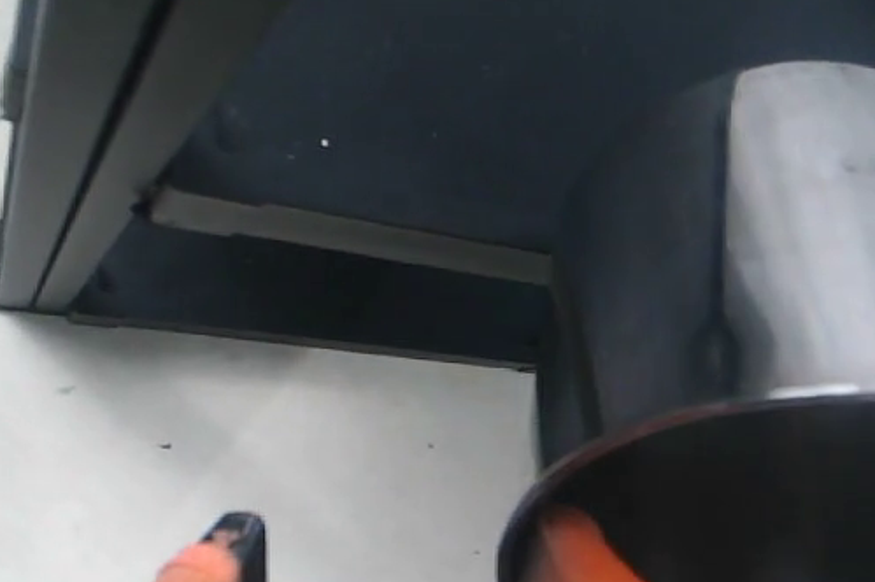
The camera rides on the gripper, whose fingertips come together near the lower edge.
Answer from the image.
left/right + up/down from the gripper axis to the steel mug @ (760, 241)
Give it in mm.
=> Right: 47mm / up: 45mm
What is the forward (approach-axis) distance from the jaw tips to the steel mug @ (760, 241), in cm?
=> 1.0cm
